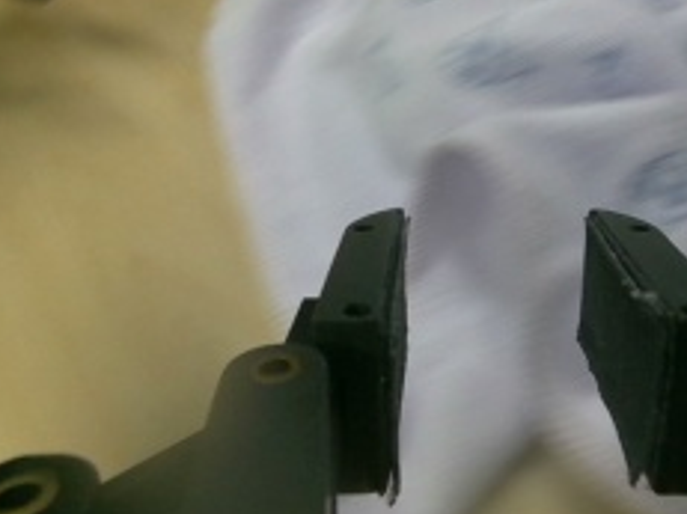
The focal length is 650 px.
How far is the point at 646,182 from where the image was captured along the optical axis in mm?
187

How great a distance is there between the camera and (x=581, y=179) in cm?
19.3

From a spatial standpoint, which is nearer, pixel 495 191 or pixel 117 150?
pixel 495 191

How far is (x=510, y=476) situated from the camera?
6.29 inches

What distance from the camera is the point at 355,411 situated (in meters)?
0.08

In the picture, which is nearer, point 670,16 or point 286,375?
point 286,375

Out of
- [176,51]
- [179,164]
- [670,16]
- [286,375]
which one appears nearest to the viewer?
[286,375]

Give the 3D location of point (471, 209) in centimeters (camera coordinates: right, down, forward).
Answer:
(4.1, -1.5, 20.1)

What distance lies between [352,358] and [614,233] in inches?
1.65

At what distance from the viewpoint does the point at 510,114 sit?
0.22 metres

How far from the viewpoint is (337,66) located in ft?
0.88

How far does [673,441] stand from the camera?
70mm

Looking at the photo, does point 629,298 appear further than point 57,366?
No

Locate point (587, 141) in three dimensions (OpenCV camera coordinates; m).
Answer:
(0.078, -0.037, 0.197)

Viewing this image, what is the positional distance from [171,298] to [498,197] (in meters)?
0.12

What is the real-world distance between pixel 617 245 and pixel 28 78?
0.33m

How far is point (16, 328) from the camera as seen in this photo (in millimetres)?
248

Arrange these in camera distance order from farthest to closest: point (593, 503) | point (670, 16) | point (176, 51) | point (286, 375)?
point (176, 51), point (670, 16), point (593, 503), point (286, 375)

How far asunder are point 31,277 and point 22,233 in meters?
0.03

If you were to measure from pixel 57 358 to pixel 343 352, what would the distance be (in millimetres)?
185

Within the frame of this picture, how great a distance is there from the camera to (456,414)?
17.4 centimetres

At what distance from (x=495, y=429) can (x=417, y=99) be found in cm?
13.0

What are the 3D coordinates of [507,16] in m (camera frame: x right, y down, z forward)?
(0.066, -0.098, 0.251)
